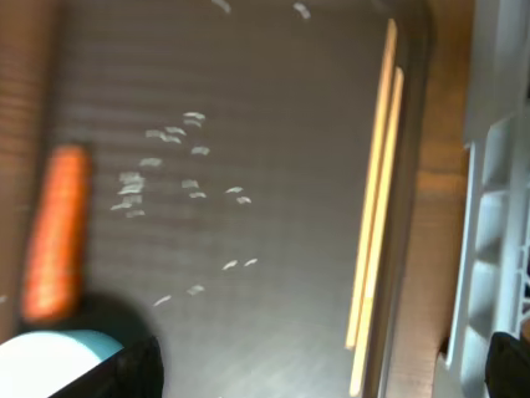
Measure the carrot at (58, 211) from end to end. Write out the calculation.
Real size ≈ 13.7 cm
Endpoints: (47, 323), (65, 146)
Size in the image = √((65 − 47)² + (323 − 146)²) = 178 px
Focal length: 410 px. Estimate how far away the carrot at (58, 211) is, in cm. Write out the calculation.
Depth = focal length × real size / size in the image = 410 × 13.7 / 178 = 31.6 cm
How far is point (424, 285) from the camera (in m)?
0.296
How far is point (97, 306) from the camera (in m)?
0.322
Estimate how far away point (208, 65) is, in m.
0.312
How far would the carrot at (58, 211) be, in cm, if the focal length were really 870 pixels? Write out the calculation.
Depth = focal length × real size / size in the image = 870 × 13.7 / 178 = 67.0 cm
